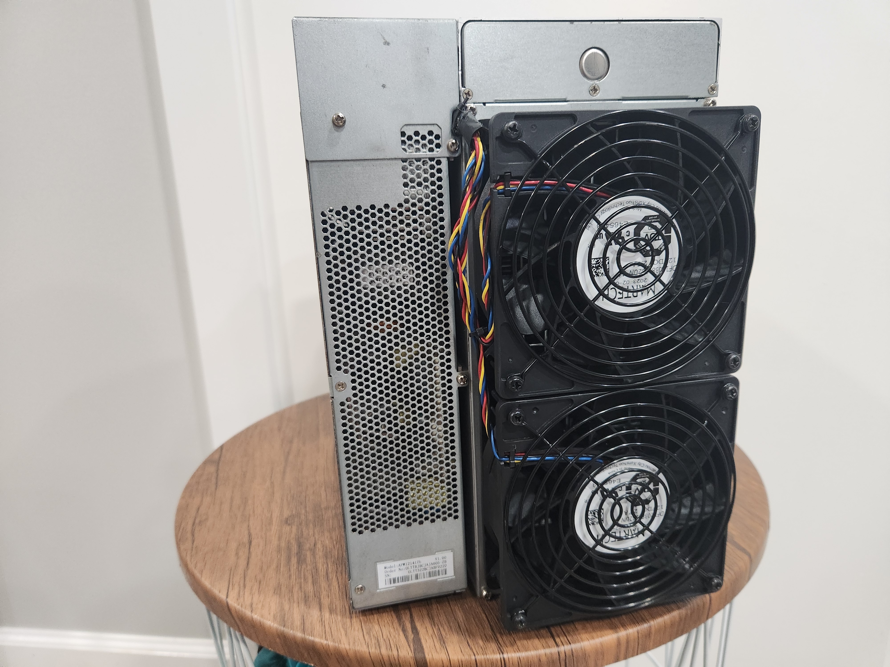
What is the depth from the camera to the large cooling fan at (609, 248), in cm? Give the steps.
Edges: (624, 111), (624, 385)
Real size across the view ~ 12.6 cm
Size in pixels = 385 - 111 = 274 px
Focal length ~ 590 px
Distance = focal length * real size / size in pixels = 590 * 12.6 / 274 = 27.1 cm
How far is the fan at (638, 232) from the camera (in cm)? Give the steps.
Edges: (622, 111), (622, 385)
Real size across the view ~ 12.6 cm
Size in pixels = 385 - 111 = 274 px
Distance = focal length * real size / size in pixels = 590 * 12.6 / 274 = 27.1 cm
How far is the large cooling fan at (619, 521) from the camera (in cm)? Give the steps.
Edges: (623, 389), (622, 610)
Real size across the view ~ 11.3 cm
Size in pixels = sqrt((623 - 622)**2 + (610 - 389)**2) = 221 px
Distance = focal length * real size / size in pixels = 590 * 11.3 / 221 = 30.2 cm
